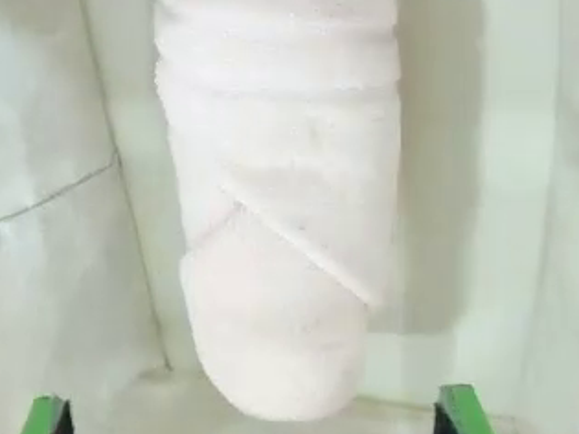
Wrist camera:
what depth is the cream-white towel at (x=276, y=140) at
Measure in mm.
196
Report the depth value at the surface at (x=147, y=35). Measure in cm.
27.2
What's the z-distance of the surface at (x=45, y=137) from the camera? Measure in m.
0.257
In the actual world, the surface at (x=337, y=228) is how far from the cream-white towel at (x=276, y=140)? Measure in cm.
3.6
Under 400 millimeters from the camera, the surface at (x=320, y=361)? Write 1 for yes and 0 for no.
1
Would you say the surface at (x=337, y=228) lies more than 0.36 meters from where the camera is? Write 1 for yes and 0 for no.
0
